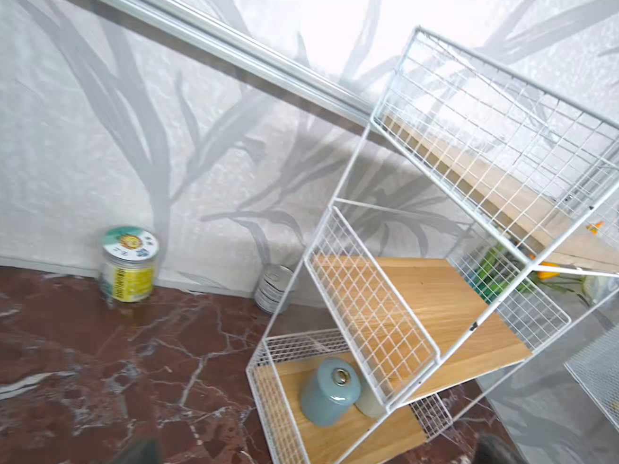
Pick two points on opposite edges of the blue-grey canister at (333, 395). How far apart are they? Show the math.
True span ~ 6.8 cm
Edges: (311, 376), (348, 408)
Apparent span = sqrt((348 - 311)**2 + (408 - 376)**2) = 49 px
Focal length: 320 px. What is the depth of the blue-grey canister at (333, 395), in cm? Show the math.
Distance = focal length * true span / apparent span = 320 * 6.8 / 49 = 44.4 cm
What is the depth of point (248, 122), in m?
0.469
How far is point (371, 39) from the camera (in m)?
0.439
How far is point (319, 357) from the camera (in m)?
0.611
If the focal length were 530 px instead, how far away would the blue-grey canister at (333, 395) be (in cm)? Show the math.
Distance = focal length * true span / apparent span = 530 * 6.8 / 49 = 73.6 cm
